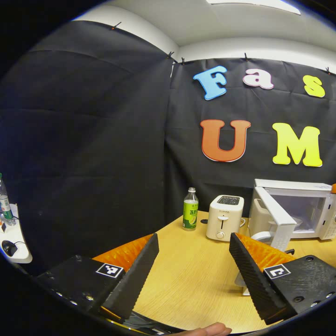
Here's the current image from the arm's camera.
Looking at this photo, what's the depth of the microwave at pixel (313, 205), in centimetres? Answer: 37.7 centimetres
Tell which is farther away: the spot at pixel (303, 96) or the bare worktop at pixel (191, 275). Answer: the spot at pixel (303, 96)
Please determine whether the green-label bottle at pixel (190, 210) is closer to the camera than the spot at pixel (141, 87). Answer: yes
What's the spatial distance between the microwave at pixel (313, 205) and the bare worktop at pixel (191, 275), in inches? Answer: 22.4 inches
